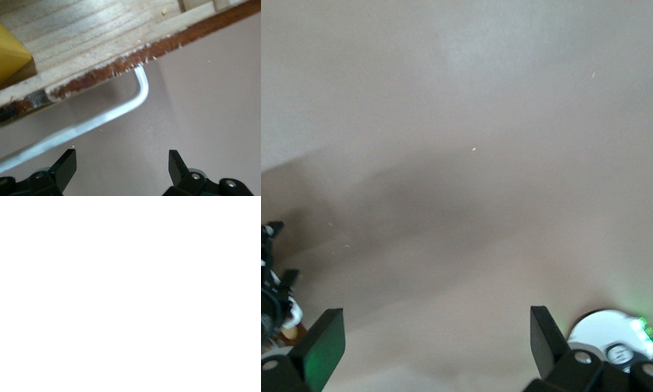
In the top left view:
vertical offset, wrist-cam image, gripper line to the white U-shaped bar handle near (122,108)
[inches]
Up 2.2 inches.
